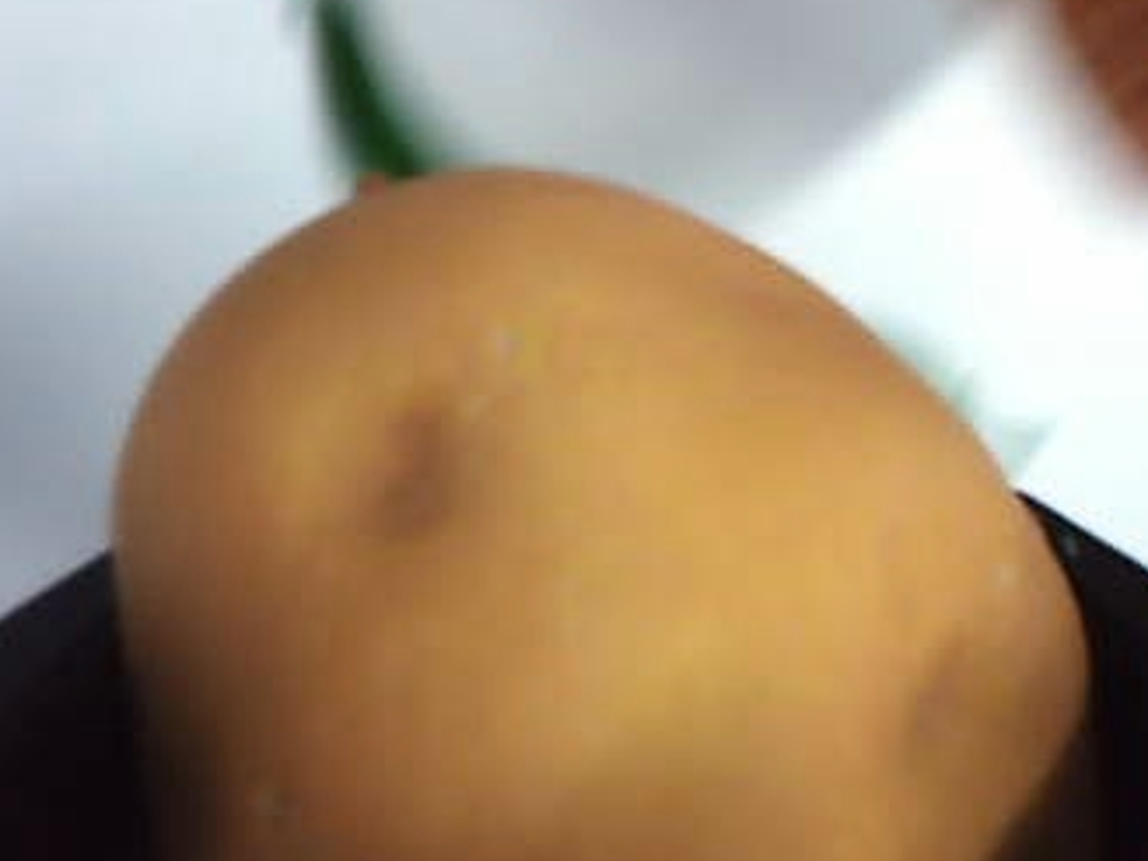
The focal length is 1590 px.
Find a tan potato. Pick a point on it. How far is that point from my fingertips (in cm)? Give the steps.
Where the fingertips would meet: pixel (606, 551), depth ≈ 13.3 cm
Tan potato: pixel (607, 656), depth ≈ 8.8 cm
Ahead = object depth - fingertip depth = 8.8 - 13.3 = -4.5 cm
Right of the fingertips ≈ 0.0 cm
Down from the fingertips ≈ -0.3 cm
Distance = sqrt(ahead^2 + right^2 + down^2) = sqrt((-4.5)^2 + 0.0^2 + (-0.3)^2) = 4.5 cm
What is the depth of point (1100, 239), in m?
0.35
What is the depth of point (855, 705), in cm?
9.1
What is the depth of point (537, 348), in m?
0.10
